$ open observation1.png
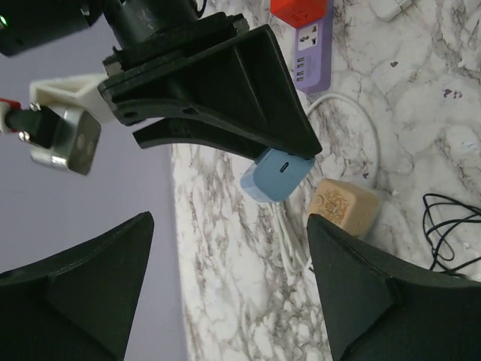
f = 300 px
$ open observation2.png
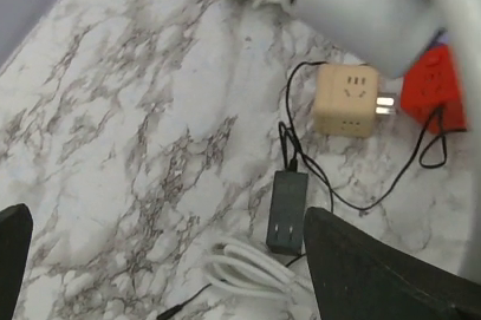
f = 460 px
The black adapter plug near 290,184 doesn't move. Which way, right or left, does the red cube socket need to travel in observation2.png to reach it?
left
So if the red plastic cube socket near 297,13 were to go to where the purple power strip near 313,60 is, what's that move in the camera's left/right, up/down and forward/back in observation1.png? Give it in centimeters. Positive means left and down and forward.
-2.6, +6.2, +1.8
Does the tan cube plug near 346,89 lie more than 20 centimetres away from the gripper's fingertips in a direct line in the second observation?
Yep.
